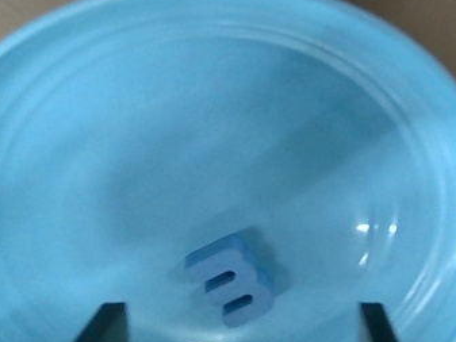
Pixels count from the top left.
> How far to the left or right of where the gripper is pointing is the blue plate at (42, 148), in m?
Left: 0.066 metres.
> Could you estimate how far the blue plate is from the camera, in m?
0.170 metres.
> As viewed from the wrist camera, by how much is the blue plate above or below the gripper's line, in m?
Up: 0.054 metres.
